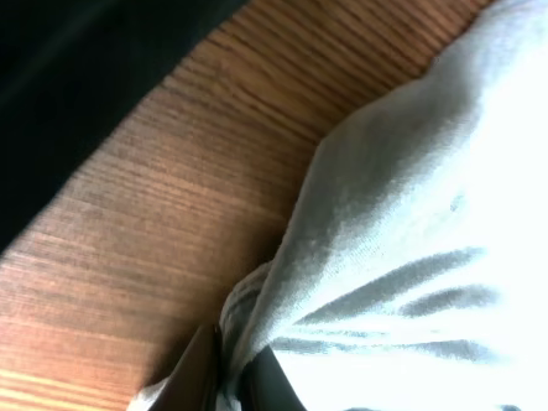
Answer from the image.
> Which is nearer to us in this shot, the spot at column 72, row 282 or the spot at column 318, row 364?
The spot at column 72, row 282.
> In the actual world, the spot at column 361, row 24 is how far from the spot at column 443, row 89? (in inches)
1.4 inches.
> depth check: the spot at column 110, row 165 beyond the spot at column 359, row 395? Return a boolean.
False
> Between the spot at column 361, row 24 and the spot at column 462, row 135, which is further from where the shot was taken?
The spot at column 462, row 135.
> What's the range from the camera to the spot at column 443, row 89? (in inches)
4.9 inches.
